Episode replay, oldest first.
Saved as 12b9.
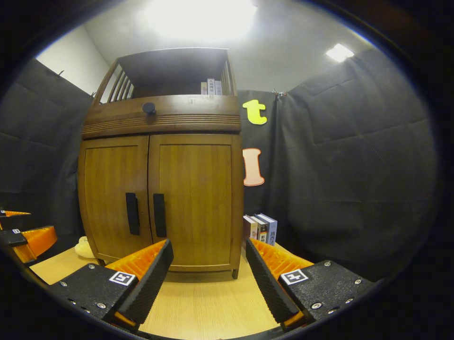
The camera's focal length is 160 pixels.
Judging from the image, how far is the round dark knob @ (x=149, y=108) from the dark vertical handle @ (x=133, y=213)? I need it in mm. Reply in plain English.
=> About 358 mm apart.
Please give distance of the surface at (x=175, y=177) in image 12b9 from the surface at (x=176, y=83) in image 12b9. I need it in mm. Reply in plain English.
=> roughly 785 mm
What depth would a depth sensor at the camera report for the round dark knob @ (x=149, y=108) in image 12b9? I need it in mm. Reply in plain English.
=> I'd estimate 373 mm.
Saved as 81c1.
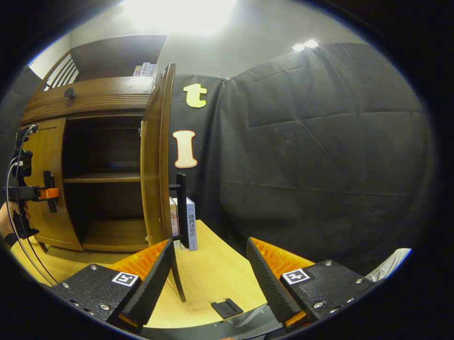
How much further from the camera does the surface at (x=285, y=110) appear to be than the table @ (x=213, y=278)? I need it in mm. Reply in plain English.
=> 339 mm.
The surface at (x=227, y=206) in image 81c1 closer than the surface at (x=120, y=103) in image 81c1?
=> no
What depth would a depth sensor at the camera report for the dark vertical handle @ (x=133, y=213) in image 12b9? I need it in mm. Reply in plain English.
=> Somewhere near 362 mm.
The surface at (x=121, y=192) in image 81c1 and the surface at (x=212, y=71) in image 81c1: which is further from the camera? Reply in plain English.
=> The surface at (x=212, y=71) in image 81c1 is further away.
